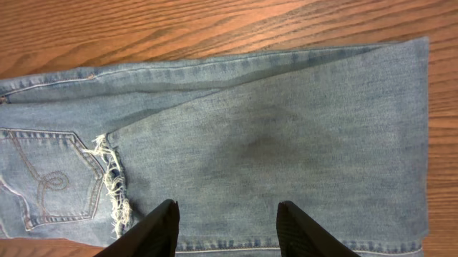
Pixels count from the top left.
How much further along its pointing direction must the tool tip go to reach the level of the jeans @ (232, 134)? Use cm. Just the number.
14.4
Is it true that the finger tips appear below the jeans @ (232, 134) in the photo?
Yes
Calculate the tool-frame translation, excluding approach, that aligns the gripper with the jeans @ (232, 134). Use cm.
right by 0.5, then down by 3.5
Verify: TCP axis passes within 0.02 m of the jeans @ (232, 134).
No
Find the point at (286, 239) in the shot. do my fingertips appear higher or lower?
Higher
